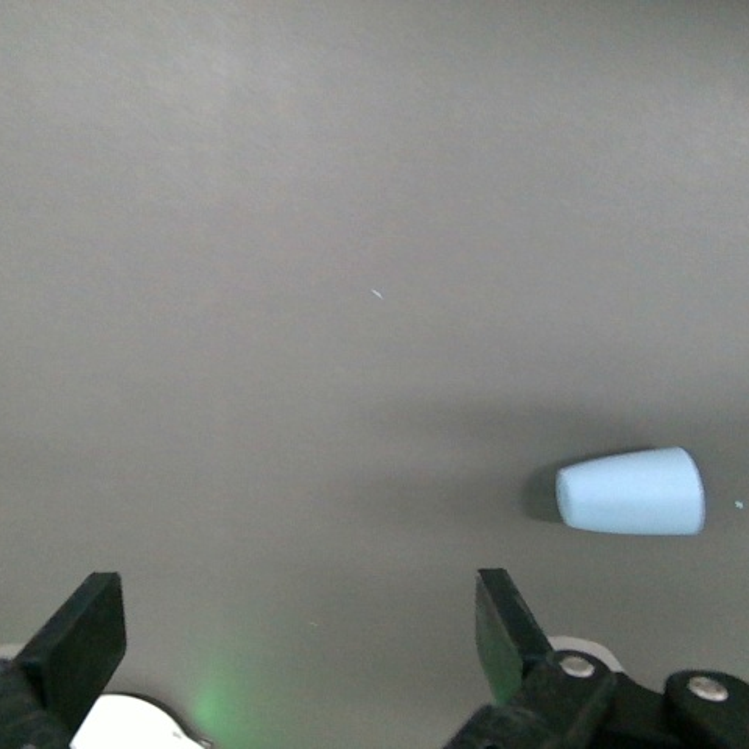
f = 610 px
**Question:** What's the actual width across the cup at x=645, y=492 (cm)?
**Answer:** About 7.1 cm.

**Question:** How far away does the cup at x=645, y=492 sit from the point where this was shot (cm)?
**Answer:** About 52.3 cm.

